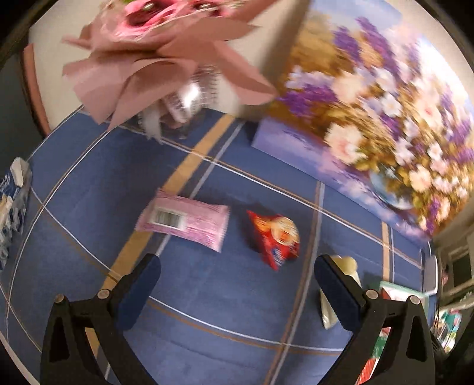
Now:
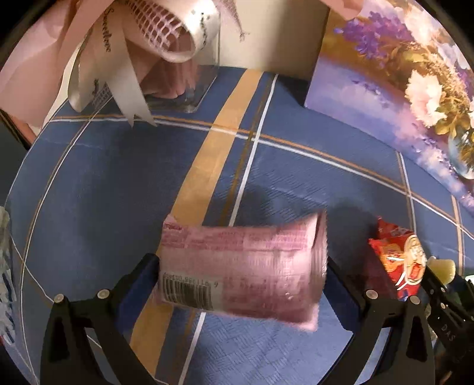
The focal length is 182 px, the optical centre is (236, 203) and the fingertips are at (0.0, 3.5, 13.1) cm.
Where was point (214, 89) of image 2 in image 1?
[200, 125]
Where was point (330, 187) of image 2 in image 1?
[250, 194]
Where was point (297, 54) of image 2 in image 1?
[260, 109]
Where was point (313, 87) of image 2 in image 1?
[259, 135]
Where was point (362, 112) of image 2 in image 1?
[292, 153]
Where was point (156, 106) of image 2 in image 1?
[163, 130]
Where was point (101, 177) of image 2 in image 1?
[123, 164]
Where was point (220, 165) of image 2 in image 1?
[191, 172]
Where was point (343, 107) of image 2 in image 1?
[278, 149]
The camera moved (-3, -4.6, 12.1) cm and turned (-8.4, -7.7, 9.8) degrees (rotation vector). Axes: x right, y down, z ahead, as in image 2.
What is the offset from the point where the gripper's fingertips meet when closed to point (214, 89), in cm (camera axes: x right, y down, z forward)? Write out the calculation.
Same point in image 1: (200, 125)
Lens distortion: too large to triangulate
Estimated depth ≈ 19.1 cm
Right of the camera ≈ -2.7 cm
Down from the camera ≈ -13.9 cm
From the fingertips = (right, down, depth) − fingertips = (-2.7, -13.9, 19.1) − (0.0, 3.5, 13.1) = (-2.7, -17.4, 6.0) cm
Between the fingers? no
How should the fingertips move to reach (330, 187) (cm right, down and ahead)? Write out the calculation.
Same point in image 1: (250, 194)
Lens distortion: too large to triangulate
Estimated depth ≈ 14.0 cm
Right of the camera ≈ 8.0 cm
Down from the camera ≈ -1.3 cm
From the fingertips = (right, down, depth) − fingertips = (8.0, -1.3, 14.0) − (0.0, 3.5, 13.1) = (8.0, -4.8, 0.9) cm
Between the fingers? no
